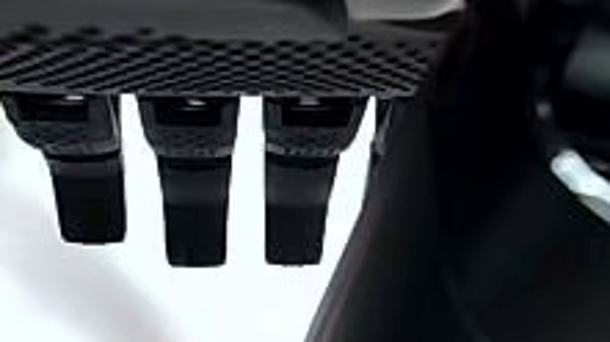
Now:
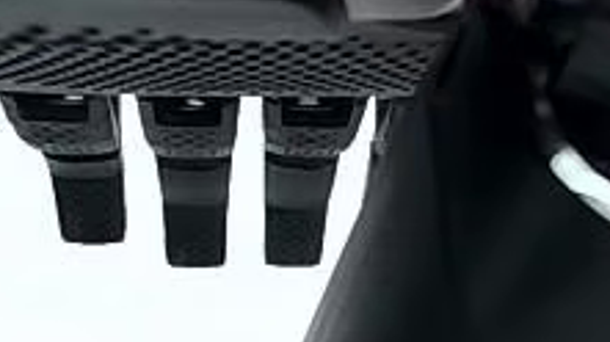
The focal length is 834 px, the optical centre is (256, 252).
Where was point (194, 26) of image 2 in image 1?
on the gripper
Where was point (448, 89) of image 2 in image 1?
on the gripper
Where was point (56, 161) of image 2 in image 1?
on the gripper
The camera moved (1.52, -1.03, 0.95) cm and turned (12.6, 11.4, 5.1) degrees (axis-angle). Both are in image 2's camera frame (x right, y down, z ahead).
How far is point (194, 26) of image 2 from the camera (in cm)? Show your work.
Match in image 1: it moves with the camera, so can't triangulate
Estimated depth: about 6.8 cm
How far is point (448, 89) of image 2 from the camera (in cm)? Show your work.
Match in image 1: it moves with the camera, so can't triangulate
Estimated depth: about 6.4 cm
